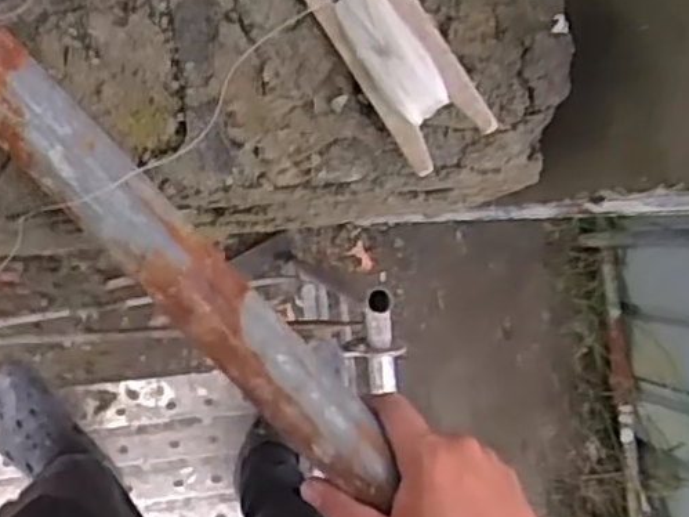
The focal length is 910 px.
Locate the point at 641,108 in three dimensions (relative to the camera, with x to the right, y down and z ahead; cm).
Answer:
(20.0, -10.2, 64.0)

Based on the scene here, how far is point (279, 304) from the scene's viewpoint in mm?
2858

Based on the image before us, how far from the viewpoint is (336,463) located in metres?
0.534

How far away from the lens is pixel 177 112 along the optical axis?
1.853ft

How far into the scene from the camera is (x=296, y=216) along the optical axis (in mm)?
603

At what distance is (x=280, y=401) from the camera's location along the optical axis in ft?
1.753

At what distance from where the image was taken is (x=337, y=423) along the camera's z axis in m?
0.529

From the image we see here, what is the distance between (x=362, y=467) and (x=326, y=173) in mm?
185

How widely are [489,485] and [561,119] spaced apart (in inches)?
13.26

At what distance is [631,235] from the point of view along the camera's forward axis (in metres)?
2.813

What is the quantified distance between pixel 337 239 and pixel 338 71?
2390mm

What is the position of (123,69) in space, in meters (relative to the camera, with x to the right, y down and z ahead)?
(-0.138, -0.118, 0.555)

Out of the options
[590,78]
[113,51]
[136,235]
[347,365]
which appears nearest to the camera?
[136,235]

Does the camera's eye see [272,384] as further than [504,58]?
No

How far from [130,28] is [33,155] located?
11.7cm

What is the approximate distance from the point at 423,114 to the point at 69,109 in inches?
8.35

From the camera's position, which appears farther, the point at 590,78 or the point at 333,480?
the point at 590,78

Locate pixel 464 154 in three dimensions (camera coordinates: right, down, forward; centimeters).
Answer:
(7.7, -6.7, 59.8)

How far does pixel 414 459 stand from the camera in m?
0.529

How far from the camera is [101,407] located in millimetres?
1363

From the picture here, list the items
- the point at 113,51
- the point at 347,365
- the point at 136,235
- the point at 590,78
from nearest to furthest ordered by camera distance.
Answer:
the point at 136,235 < the point at 113,51 < the point at 590,78 < the point at 347,365

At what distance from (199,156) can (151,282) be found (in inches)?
3.97

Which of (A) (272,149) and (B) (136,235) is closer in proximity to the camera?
(B) (136,235)
